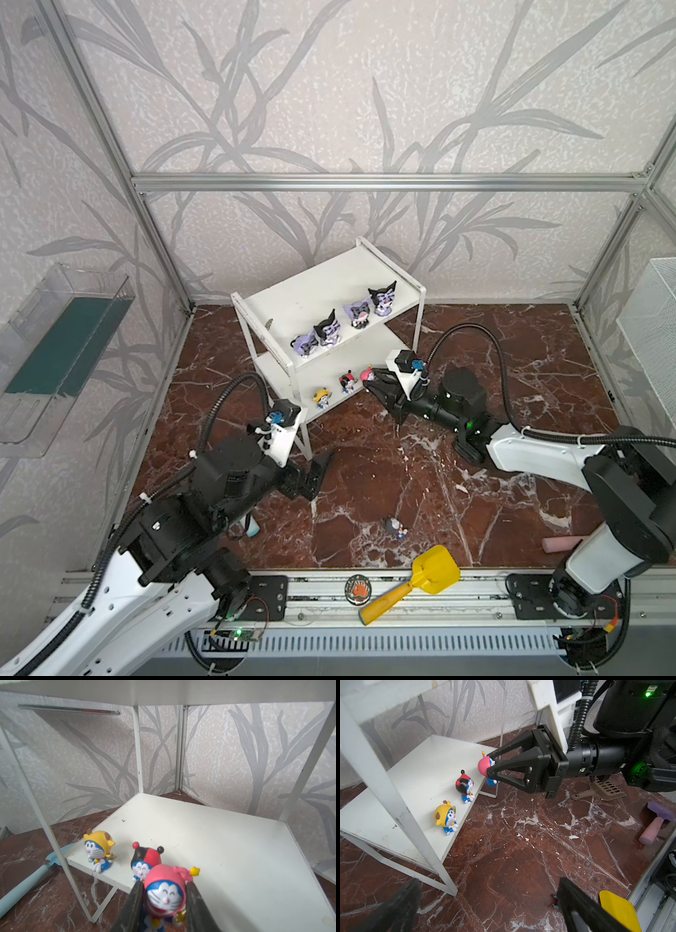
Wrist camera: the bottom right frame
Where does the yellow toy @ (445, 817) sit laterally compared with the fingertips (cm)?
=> Left by 5.5 cm
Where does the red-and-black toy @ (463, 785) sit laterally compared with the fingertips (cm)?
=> Left by 3.7 cm
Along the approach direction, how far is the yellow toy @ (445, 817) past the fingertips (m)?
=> 0.098 m
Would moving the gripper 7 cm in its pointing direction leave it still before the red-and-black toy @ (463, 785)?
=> Yes
